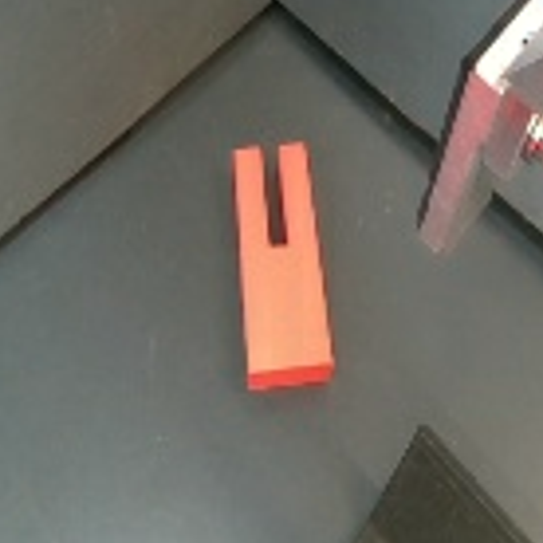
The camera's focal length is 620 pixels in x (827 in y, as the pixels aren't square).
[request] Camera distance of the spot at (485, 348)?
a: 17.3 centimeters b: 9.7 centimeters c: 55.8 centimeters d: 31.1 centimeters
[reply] d
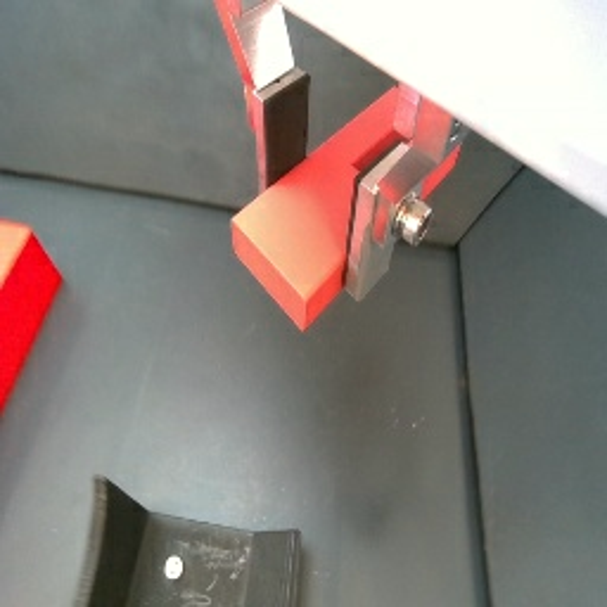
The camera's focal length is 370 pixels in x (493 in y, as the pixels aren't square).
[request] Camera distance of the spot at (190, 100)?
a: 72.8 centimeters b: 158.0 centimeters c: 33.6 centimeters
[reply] c
